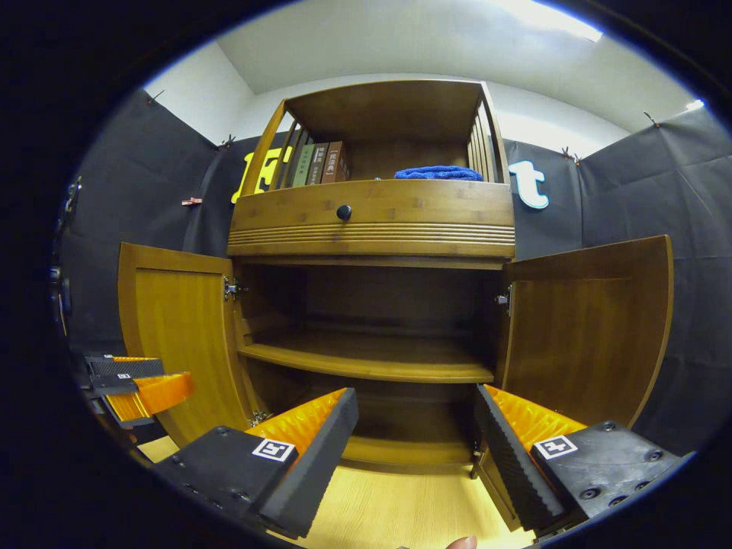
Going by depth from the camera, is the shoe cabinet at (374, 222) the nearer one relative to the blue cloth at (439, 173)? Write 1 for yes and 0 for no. 1
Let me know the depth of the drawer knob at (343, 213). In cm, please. 39.6 centimeters
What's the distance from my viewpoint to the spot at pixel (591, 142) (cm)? 83.3 centimeters
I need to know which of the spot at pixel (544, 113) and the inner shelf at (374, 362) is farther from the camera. the spot at pixel (544, 113)
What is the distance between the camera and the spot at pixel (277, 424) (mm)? 94 millimeters
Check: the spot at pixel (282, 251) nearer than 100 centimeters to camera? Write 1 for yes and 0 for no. 1
